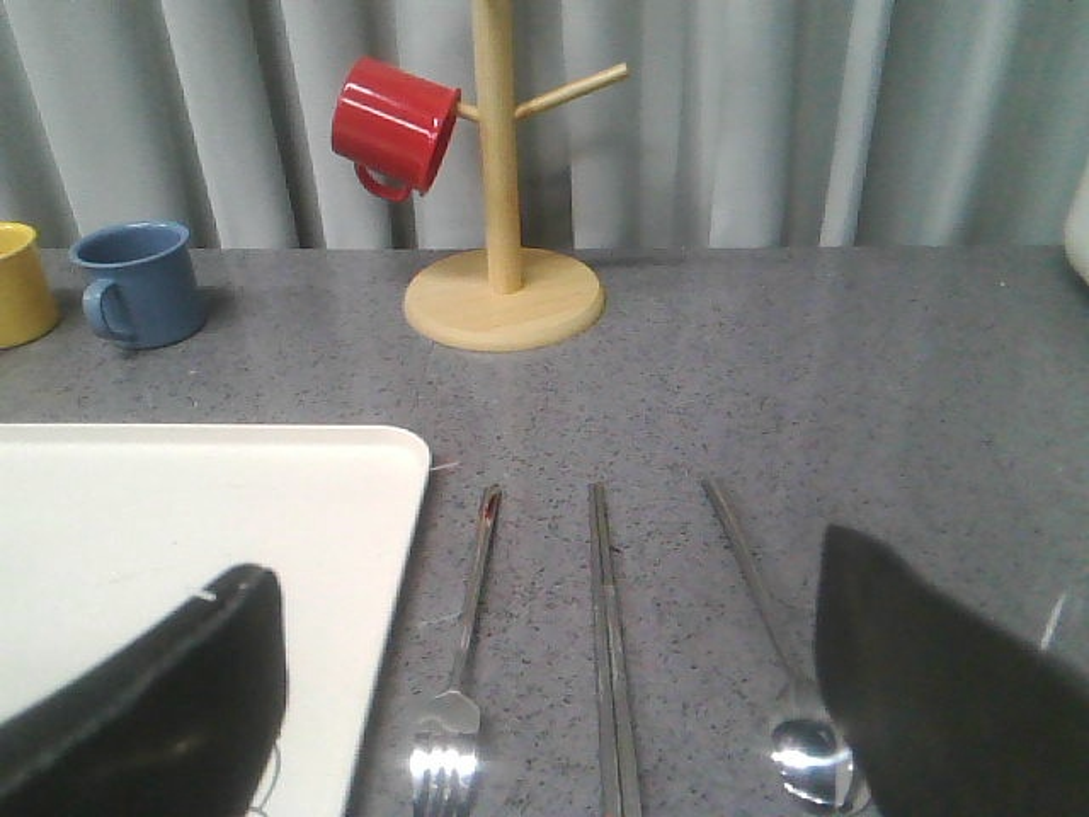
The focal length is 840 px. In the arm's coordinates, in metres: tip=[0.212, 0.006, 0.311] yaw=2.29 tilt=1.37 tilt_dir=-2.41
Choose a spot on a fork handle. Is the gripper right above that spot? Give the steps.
Fork handle: pixel (489, 502)
Where the gripper would land: below the image
Gap right in the image ≈ -0.048 m
Gap up in the image ≈ 0.263 m
Image right, in the arm's axes = (cos(yaw), sin(yaw)) = (cos(2.29), sin(2.29)) = (-0.659, 0.752)
Image up, in the arm's axes = (-sin(yaw), cos(yaw)) = (-0.752, -0.659)
Move = gap right · image right + gap up · image up = -0.048 · (-0.659, 0.752) + 0.263 · (-0.752, -0.659) = (-0.166, -0.209) m
Target = tip + move = (0.212, 0.006) + (-0.166, -0.209) = (0.046, -0.203) m
Length of the move = √((-0.166)² + (-0.209)²) = 0.267 m
Lined up (within 0.02 m)? 0.267 ≥ 0.02, so no
